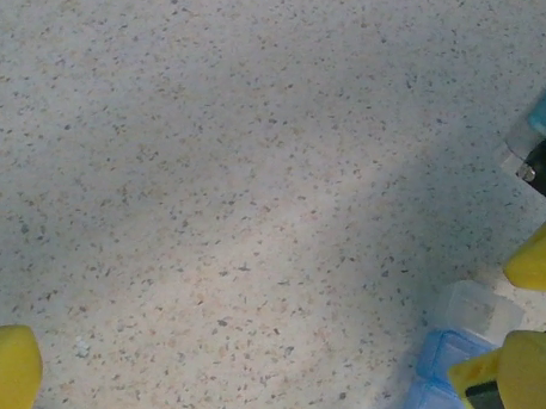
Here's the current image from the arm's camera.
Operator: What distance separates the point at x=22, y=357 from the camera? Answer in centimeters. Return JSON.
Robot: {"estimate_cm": 8.9}
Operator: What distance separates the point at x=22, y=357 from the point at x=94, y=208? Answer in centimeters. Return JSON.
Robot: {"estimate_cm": 17.7}
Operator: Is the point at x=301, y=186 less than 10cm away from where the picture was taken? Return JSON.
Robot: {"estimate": false}
